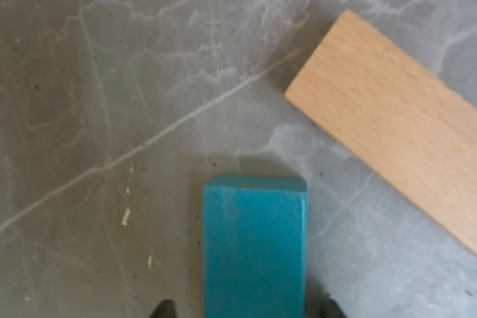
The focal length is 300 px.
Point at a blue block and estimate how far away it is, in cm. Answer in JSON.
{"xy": [254, 209], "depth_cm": 8.3}
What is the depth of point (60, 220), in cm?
11.4
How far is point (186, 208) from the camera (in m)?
0.103
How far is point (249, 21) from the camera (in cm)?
9.0
